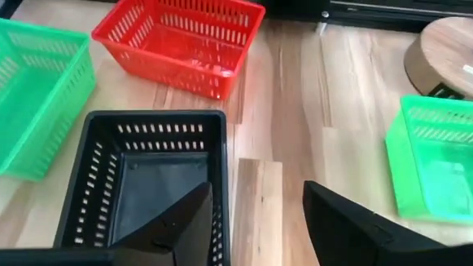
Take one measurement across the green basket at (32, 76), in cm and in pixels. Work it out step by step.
True size ≈ 14.3 cm
Opposite edges: (32, 25), (32, 179)
Apparent size = 179 - 25 = 154 px
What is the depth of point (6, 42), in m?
0.261
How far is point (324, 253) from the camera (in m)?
0.084
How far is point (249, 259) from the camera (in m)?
0.214
